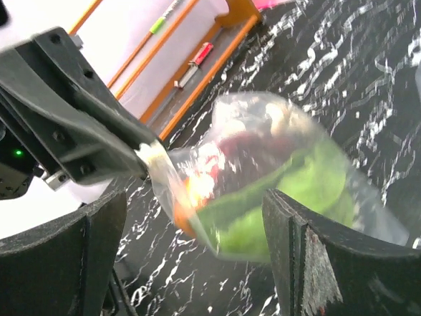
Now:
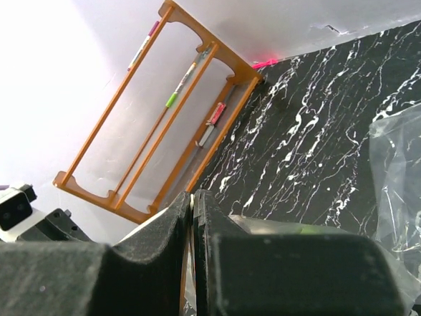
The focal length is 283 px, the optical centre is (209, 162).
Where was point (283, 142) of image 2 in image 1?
[292, 76]
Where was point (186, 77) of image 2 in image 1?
[178, 1]
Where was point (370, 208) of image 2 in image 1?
[414, 126]
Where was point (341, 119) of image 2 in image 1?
[367, 50]
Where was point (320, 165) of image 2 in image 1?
[344, 94]
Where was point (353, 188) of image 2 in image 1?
[389, 110]
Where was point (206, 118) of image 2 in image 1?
[189, 58]
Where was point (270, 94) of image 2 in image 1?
[271, 34]
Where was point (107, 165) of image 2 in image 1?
hidden
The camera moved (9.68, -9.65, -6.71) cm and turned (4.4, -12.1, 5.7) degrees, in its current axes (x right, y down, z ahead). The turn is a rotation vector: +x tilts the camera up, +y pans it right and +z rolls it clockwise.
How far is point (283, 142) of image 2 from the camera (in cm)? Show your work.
Same point in image 1: (292, 76)
Lens distortion: small
Corrected for the turn = (292, 76) rotated by (-4.4, 12.1, -5.7) degrees = (351, 82)
Disparity in x = 351 - 283 = 68 px
Pixels from centre = 351 - 209 = 142 px
Depth = (focal length × move right - pixels from centre × move ahead) / disparity = (283 × 9.68 - 142 × (-6.71)) / 68 = (2739.44 - (-952.82)) / 68 = 3692.26 / 68 = 54.3 cm
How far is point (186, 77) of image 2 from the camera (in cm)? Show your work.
Same point in image 1: (178, 1)
Lens distortion: small
Corrected for the turn = (178, 1) rotated by (-4.4, 12.1, -5.7) degrees = (224, 30)
Disparity in y = 30 - 77 = -47 px
Pixels from centre = 30 - 162 = -132 px
Depth = (focal length × move down - pixels from centre × move ahead) / disparity = (283 × (-9.65) - (-132) × (-6.71)) / (-47) = (-2730.95 - 885.72) / (-47) = -3616.67 / (-47) = 77.0 cm
